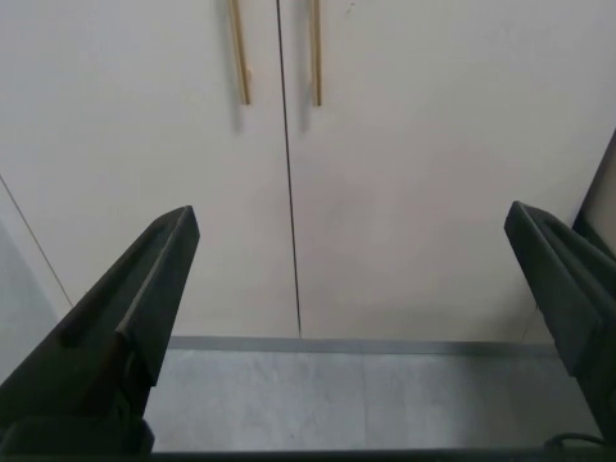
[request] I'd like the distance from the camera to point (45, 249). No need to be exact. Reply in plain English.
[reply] Looking through the camera, point (45, 249) is about 66 cm away.
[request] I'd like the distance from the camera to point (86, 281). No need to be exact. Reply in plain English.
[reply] Looking through the camera, point (86, 281) is about 70 cm away.
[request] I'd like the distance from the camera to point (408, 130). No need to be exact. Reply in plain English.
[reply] Looking through the camera, point (408, 130) is about 52 cm away.
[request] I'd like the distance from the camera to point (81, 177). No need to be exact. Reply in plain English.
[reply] Looking through the camera, point (81, 177) is about 57 cm away.
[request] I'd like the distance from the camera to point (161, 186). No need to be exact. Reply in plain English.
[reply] Looking through the camera, point (161, 186) is about 58 cm away.
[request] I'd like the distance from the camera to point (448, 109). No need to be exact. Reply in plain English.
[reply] Looking through the camera, point (448, 109) is about 50 cm away.
